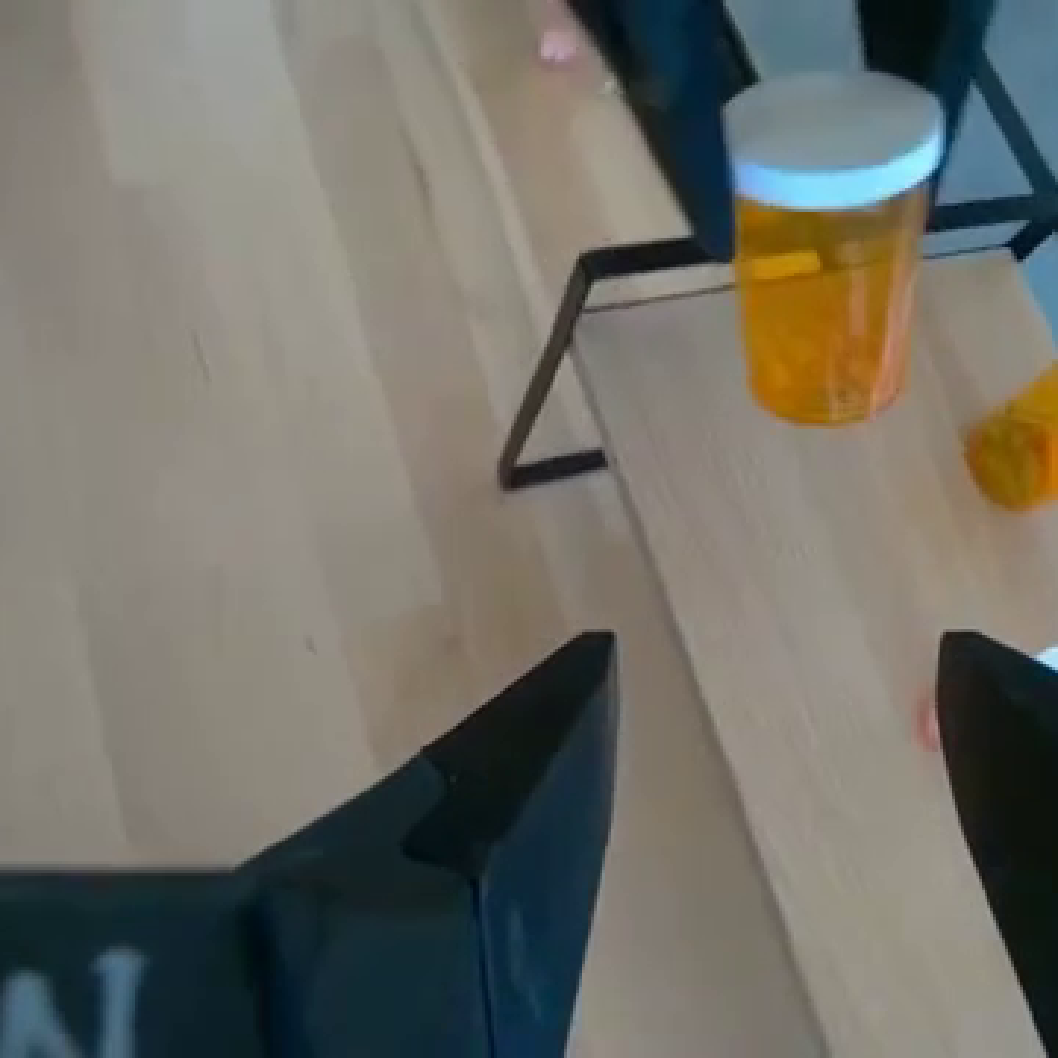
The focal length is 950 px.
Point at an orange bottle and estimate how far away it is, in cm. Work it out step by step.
Pixel: (833, 251)
Edges: (831, 70), (852, 422)
Size in pixels = √((852 − 831)² + (422 − 70)²) = 353 px
Actual size ≈ 7.7 cm
Depth = focal length × actual size / size in pixels = 950 × 7.7 / 353 = 20.7 cm
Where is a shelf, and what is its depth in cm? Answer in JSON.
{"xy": [747, 589], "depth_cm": 30.4}
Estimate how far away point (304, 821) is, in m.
0.37
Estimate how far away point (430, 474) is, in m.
0.44
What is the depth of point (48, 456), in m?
0.39
